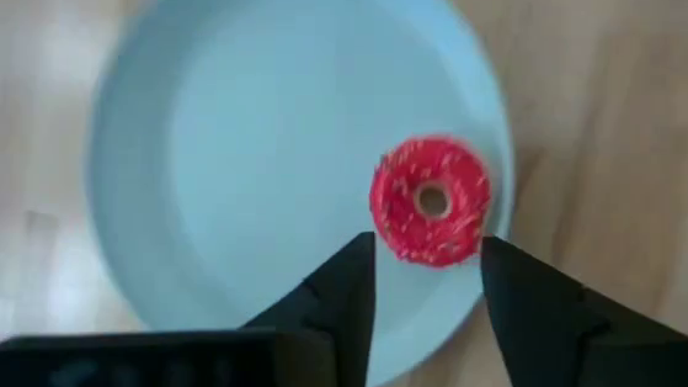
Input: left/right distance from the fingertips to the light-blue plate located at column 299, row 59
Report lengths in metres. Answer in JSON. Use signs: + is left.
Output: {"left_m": 0.054}
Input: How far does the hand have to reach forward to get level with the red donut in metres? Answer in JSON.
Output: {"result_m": 0.049}
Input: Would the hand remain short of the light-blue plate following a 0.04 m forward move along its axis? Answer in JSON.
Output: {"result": true}
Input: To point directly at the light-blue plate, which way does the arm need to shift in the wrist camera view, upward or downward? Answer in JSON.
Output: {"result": "up"}
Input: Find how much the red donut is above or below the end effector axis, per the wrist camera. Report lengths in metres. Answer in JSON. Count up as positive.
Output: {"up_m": 0.003}
